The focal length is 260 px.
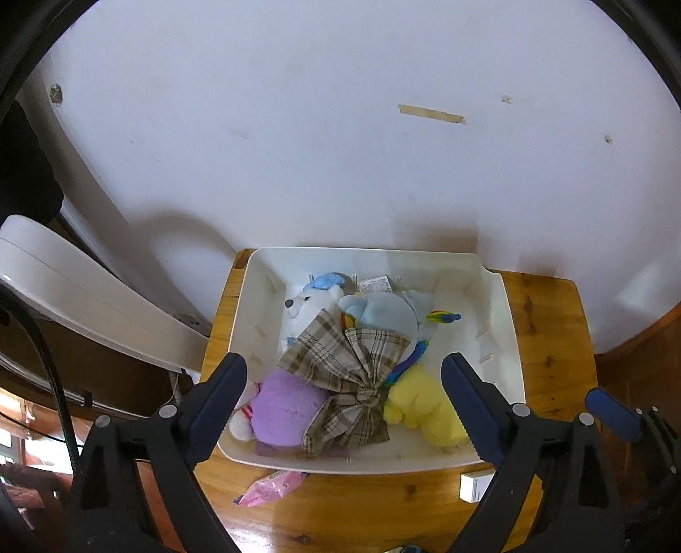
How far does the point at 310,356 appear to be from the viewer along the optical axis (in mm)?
233

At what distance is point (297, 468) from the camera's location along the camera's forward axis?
0.185 metres

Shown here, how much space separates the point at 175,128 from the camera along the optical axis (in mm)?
221

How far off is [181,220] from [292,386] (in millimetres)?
319

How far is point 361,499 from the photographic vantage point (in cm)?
22.8

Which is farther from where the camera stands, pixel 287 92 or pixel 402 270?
pixel 402 270

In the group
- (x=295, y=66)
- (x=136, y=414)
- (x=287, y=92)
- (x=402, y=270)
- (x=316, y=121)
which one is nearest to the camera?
(x=295, y=66)

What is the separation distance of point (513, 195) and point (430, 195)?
11.0 cm

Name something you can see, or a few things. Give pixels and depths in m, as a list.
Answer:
- white bin (509, 340): 0.248 m
- wall (341, 128): 0.228 m
- plaid bow (349, 383): 0.248 m
- purple plush (285, 404): 0.221 m
- grey-blue plush (383, 313): 0.274 m
- glossy pink wrapper (273, 489): 0.205 m

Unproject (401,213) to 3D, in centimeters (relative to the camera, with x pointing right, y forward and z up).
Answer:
(7.5, 31.9, 9.0)

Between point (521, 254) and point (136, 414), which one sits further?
point (136, 414)

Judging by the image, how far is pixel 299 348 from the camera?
0.751 ft

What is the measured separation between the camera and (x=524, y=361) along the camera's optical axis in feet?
1.007

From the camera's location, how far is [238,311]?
26.0 centimetres

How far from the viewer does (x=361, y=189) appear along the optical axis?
29.4 cm

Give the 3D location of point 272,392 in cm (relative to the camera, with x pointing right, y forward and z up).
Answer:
(-6.6, 22.7, -10.2)

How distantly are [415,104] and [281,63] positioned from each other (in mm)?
130

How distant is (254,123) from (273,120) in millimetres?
21
